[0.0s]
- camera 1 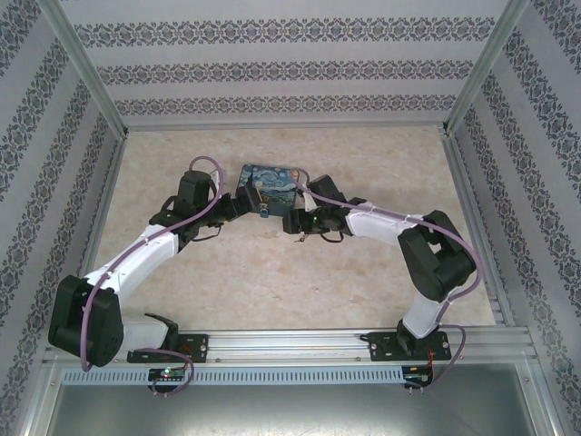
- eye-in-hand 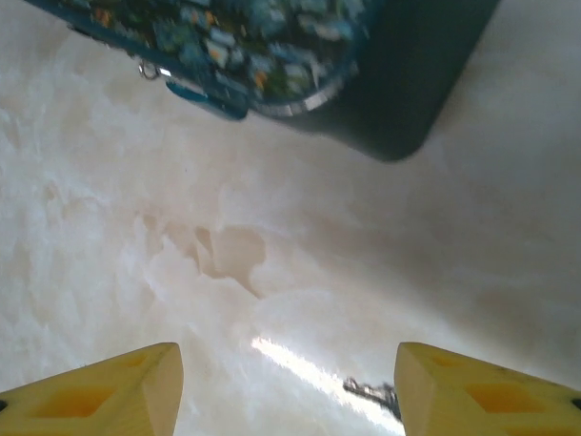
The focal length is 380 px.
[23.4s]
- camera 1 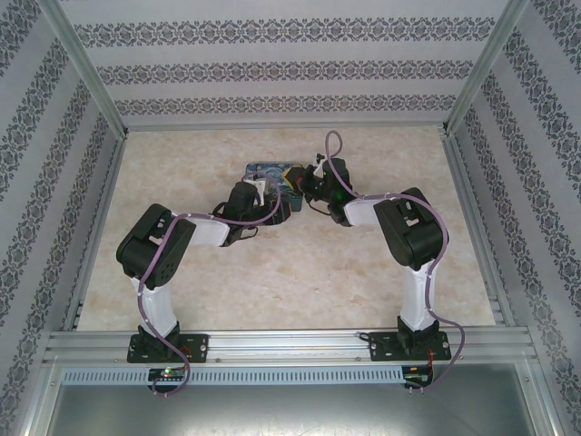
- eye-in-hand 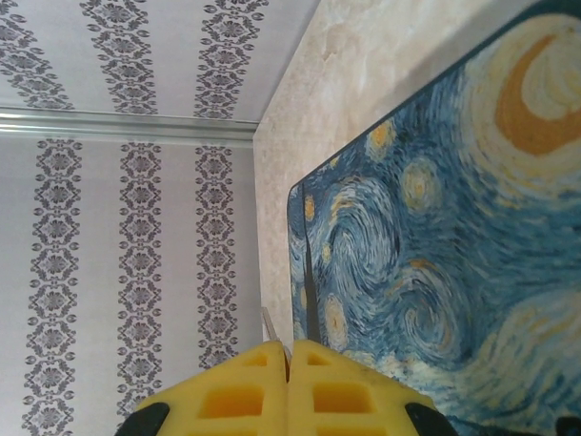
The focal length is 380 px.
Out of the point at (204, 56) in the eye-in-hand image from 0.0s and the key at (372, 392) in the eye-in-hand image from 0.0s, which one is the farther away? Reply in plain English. The key at (372, 392) in the eye-in-hand image from 0.0s is deeper.
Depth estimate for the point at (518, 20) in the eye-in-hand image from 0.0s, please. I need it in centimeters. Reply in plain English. The camera is 11.3cm from the point at (518, 20) in the eye-in-hand image from 0.0s.
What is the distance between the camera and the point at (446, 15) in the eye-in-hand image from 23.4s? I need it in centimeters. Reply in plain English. About 19.6cm from the camera.
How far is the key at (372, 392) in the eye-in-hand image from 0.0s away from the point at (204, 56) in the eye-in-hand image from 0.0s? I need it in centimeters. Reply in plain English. That's roughly 12.1cm.
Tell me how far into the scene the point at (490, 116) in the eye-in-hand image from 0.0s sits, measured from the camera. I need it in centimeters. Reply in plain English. That's 11.6cm.
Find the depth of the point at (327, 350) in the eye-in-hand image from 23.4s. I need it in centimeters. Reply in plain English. The camera is 8.3cm from the point at (327, 350) in the eye-in-hand image from 23.4s.
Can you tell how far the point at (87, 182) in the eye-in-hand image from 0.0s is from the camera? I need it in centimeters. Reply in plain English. The camera is 21.7cm from the point at (87, 182) in the eye-in-hand image from 0.0s.
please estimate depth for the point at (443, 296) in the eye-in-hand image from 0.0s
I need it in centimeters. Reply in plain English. The depth is 12.2cm.
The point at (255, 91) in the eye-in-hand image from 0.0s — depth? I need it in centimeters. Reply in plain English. The depth is 6.9cm.
